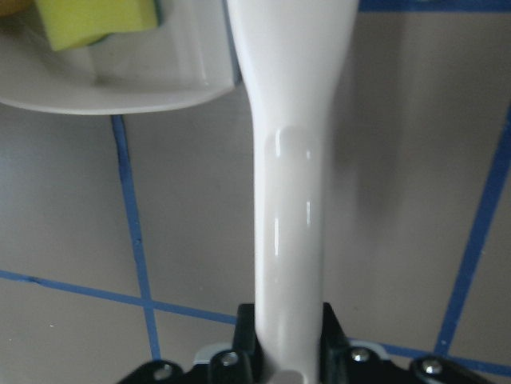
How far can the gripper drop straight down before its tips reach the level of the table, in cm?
The drop is 9.9 centimetres.
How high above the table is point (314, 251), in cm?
It's 11.1 centimetres up.
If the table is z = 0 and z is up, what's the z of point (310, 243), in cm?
It's 11.1 centimetres up.
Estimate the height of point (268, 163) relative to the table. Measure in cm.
It's 10.5 centimetres up.
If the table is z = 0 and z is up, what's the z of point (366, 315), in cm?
Its height is 0.0 centimetres.
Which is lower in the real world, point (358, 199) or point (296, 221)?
It's point (358, 199).
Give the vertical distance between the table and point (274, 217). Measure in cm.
It's 11.1 centimetres up.
